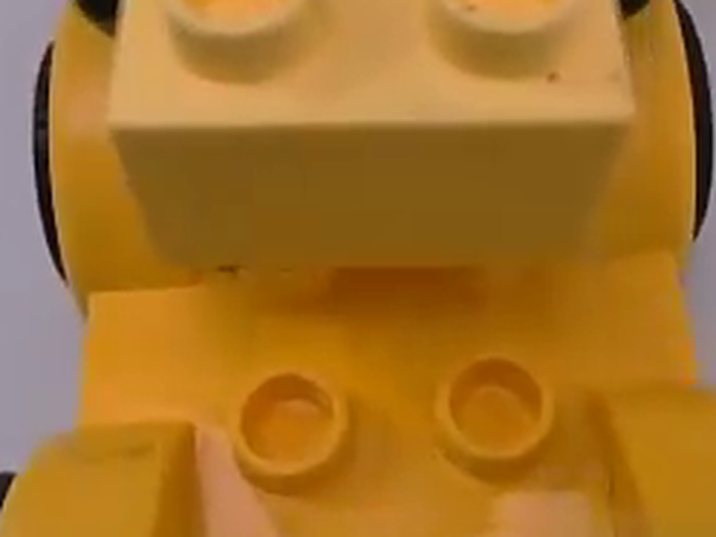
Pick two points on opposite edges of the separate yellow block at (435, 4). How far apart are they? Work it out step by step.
True size: about 3.1 cm
Edge pixels: (121, 7), (615, 3)
Apparent size = sqrt((615 - 121)^2 + (7 - 3)^2) = 494 px
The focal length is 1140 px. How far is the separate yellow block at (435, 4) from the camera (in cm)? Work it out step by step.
Distance from the camera = focal length * true size / apparent size = 1140 * 3.1 / 494 = 7.2 cm
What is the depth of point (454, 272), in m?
0.089
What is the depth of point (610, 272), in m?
0.090
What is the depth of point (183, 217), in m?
0.074
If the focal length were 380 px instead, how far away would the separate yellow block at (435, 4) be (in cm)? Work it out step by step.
Distance from the camera = focal length * true size / apparent size = 380 * 3.1 / 494 = 2.4 cm
